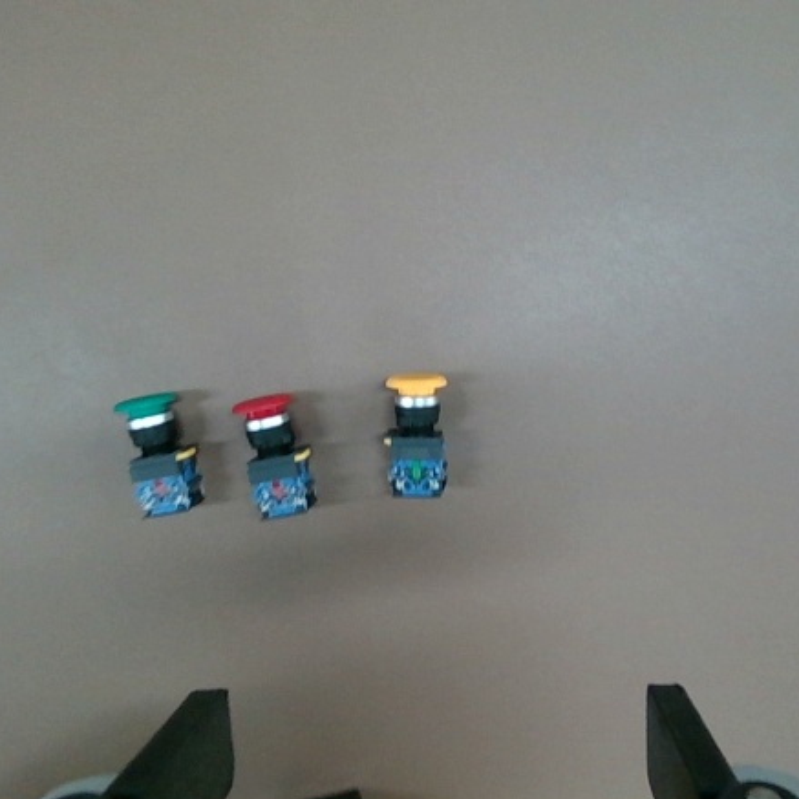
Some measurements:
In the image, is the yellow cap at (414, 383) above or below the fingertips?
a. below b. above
b
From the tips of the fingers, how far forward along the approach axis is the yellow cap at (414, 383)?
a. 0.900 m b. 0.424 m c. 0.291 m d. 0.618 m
c
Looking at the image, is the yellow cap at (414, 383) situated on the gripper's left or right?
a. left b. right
a
